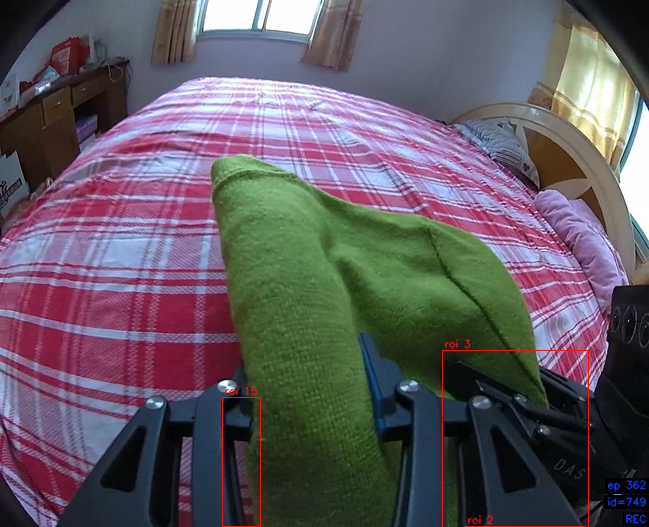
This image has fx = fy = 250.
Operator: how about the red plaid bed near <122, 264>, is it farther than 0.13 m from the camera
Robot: Yes
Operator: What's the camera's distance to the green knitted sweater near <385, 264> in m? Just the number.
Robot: 0.157
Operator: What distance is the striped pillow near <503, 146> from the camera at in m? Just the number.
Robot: 0.945
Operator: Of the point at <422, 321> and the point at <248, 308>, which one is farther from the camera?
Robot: point at <422, 321>
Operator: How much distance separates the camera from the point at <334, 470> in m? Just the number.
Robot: 0.061
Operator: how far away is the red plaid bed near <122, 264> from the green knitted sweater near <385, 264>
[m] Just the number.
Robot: 0.219
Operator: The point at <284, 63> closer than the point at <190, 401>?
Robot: No
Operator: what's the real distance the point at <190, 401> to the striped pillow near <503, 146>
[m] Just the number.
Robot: 1.588
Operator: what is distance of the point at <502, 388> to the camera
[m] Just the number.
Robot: 0.090
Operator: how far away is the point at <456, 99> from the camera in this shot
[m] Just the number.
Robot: 1.549
